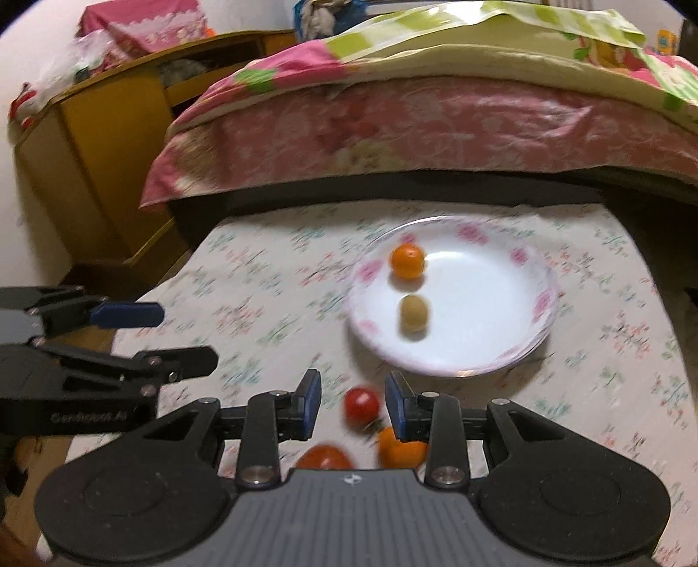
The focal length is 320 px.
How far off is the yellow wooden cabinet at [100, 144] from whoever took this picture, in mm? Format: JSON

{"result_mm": 560}

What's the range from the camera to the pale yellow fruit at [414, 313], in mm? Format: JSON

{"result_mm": 249}

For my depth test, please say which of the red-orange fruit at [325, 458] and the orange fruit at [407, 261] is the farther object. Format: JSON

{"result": "orange fruit"}

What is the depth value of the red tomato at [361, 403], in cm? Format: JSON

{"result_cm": 21.1}

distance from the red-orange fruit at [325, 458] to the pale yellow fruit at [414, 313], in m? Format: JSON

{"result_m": 0.128}

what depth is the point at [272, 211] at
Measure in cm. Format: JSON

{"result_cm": 45.2}

